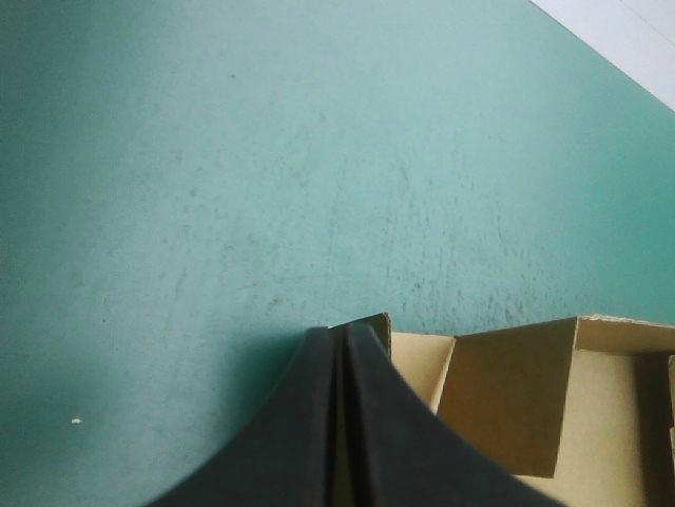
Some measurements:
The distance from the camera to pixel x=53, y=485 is 23.1 cm.
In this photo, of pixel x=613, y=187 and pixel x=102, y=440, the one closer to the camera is pixel x=102, y=440.
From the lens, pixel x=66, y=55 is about 28.0 cm away.
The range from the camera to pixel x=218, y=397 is 27.7 cm.
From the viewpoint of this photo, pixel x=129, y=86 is 29.4 cm away.
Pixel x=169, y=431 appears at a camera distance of 26.1 cm.
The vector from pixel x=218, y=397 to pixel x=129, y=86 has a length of 17.8 cm.
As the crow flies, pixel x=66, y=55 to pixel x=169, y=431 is 20.3 cm.
